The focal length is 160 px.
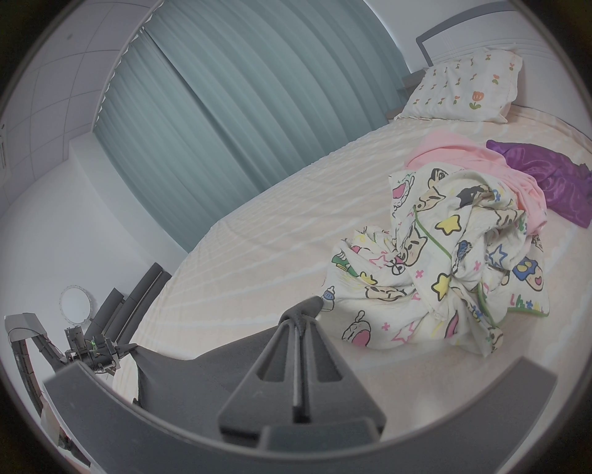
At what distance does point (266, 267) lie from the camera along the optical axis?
353 millimetres

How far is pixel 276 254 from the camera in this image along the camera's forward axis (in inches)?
14.63

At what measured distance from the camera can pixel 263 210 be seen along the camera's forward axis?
74.3 cm

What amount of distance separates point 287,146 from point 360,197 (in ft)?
3.651

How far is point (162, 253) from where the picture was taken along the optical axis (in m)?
1.919

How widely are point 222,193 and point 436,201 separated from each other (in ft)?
5.744

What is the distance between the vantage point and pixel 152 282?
165.0cm

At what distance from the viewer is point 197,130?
1.165m

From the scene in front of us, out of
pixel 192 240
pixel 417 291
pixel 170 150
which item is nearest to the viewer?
pixel 417 291

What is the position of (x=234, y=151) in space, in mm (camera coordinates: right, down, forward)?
(-552, -771, 1287)

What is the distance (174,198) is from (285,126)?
1.583 m

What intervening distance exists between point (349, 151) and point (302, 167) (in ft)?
2.192

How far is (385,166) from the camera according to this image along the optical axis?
0.390 meters

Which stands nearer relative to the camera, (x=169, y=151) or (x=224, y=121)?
(x=224, y=121)

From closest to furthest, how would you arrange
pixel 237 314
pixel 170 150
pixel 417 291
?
pixel 417 291 → pixel 237 314 → pixel 170 150

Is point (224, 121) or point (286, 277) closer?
point (286, 277)

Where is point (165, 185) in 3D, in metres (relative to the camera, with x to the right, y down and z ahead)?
(-1.586, -0.625, 1.554)

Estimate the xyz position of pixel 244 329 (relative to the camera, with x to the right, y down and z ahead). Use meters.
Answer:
(-0.089, 0.160, 0.247)

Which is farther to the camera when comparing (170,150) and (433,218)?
(170,150)

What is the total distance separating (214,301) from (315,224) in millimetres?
325

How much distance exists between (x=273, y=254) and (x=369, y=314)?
10.80 inches

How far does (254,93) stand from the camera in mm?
966

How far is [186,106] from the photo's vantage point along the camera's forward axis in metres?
1.015
